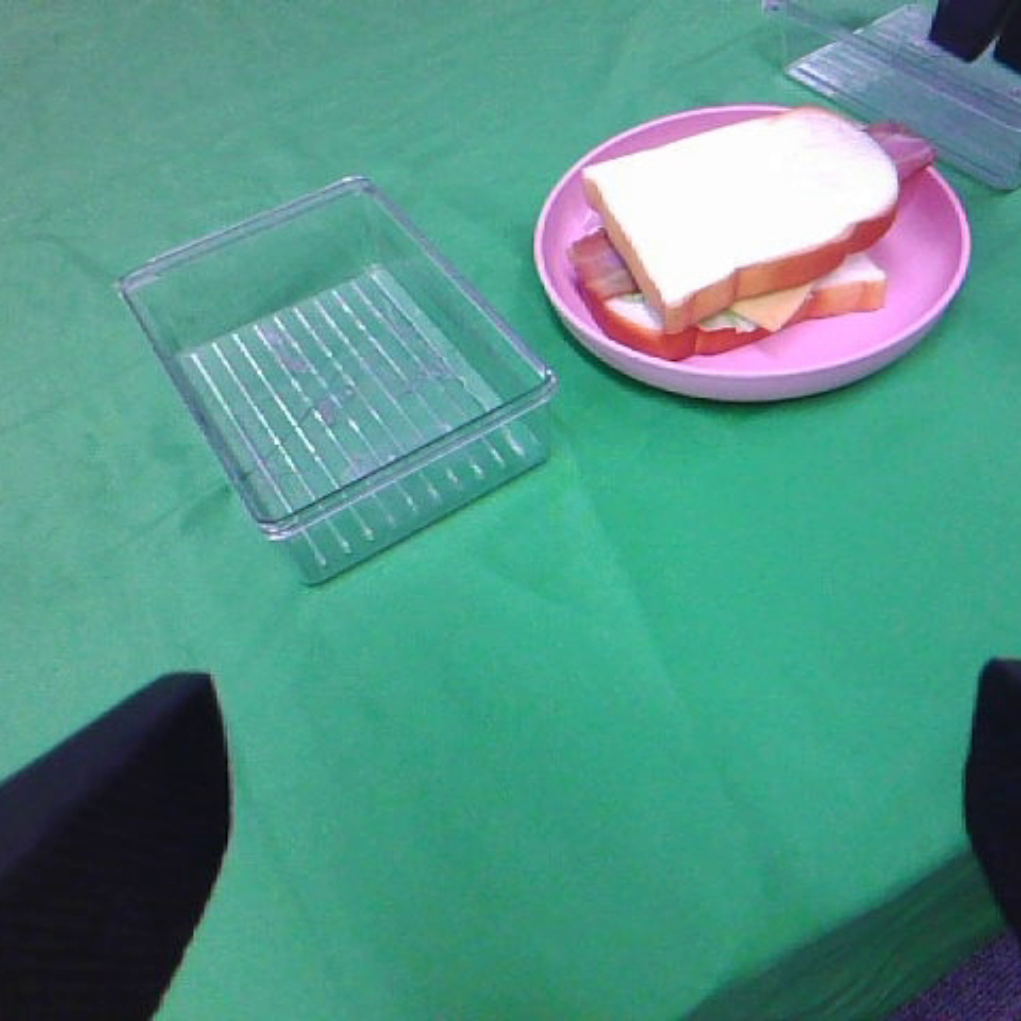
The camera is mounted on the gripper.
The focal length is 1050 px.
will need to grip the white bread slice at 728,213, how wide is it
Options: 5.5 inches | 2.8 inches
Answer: 5.5 inches
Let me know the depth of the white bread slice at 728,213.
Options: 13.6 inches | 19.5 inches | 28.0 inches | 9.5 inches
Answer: 19.5 inches
